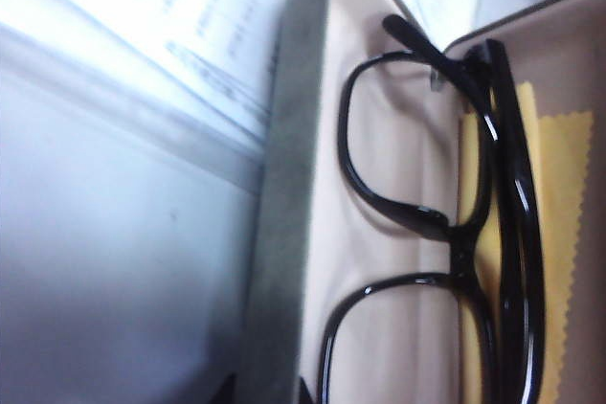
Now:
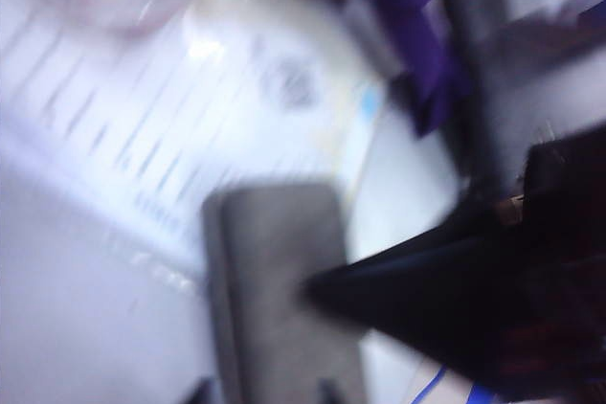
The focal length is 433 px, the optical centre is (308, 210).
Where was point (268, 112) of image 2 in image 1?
out of view
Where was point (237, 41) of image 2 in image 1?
out of view
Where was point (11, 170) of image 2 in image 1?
out of view
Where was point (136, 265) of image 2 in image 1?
[146, 139]
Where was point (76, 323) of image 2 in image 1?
[56, 232]
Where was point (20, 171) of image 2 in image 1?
out of view
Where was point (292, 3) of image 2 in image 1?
out of view
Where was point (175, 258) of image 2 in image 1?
[208, 127]
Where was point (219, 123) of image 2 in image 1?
out of view
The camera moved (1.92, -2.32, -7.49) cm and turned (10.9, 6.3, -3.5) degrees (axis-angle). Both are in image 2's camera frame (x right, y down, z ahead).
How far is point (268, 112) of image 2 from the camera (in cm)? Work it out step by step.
In image 1: out of view, so can't triangulate
Depth ≈ 24.0 cm
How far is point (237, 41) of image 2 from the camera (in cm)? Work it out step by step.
In image 1: out of view, so can't triangulate
Depth ≈ 23.1 cm
